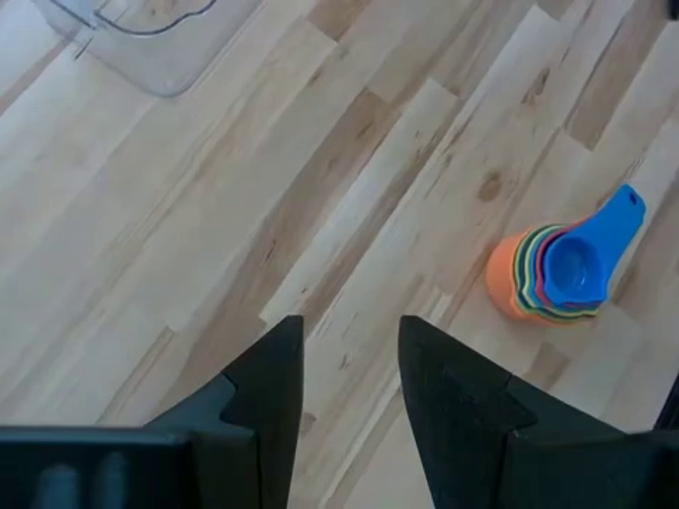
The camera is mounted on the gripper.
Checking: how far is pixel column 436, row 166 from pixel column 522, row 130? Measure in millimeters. Approx. 101mm
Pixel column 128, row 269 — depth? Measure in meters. Approx. 0.362m
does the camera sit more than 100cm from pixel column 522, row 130 No
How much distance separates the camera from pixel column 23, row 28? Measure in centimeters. Approx. 37.2cm
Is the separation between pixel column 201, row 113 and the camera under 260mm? No
